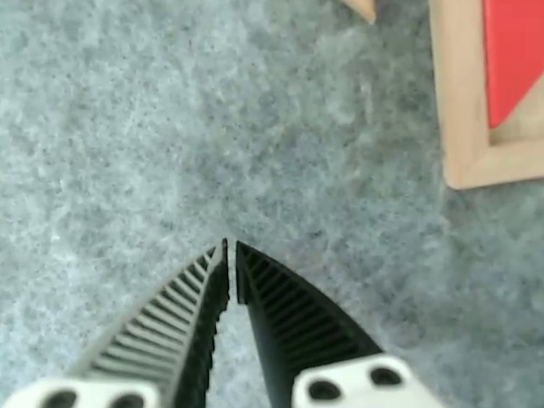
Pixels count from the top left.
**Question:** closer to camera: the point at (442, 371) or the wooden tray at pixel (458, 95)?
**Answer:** wooden tray at pixel (458, 95)

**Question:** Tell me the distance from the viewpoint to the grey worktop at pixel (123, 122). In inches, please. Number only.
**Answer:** 4.8

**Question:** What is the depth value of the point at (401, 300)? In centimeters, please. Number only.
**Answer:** 13.4

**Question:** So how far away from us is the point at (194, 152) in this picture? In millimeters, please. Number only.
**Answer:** 123

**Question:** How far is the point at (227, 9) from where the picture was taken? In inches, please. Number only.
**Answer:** 4.3

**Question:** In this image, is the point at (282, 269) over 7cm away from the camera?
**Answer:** Yes.

